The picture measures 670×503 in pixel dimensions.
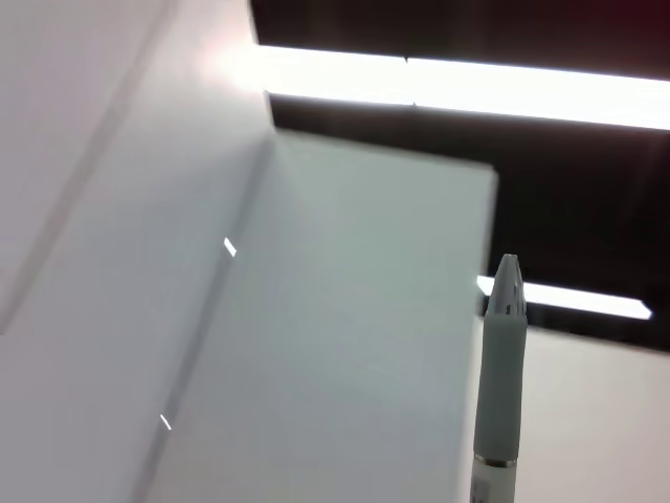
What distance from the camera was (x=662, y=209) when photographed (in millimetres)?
3320

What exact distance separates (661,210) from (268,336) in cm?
302.3

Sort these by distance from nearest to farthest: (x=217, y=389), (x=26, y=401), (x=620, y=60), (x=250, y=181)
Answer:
(x=26, y=401), (x=217, y=389), (x=250, y=181), (x=620, y=60)

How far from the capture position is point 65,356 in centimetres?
60.2

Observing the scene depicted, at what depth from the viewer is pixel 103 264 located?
2.093 ft

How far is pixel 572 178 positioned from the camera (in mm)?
3365

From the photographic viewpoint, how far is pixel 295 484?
0.822 m

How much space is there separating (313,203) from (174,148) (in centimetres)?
34.7

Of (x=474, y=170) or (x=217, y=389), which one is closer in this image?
(x=217, y=389)

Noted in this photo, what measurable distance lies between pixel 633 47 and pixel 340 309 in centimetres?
223.7

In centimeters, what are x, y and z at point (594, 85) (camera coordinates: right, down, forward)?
(91.4, -58.1, 221.3)

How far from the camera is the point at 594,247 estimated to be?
3.695 metres

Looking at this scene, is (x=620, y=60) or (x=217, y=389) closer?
(x=217, y=389)

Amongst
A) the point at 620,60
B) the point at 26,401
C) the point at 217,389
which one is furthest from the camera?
the point at 620,60

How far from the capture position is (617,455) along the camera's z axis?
2.736 metres

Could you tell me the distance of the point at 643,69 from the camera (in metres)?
2.657

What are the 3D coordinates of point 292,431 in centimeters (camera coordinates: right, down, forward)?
(-4.7, 23.7, 85.6)

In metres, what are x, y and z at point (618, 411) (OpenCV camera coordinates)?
(1.281, 0.694, 2.845)

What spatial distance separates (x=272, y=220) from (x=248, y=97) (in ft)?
0.649

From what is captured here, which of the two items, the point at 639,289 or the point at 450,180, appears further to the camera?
the point at 639,289

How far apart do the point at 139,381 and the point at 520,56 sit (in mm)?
2477

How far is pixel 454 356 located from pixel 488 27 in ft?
7.127

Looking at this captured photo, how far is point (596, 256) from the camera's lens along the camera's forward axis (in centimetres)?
373.7
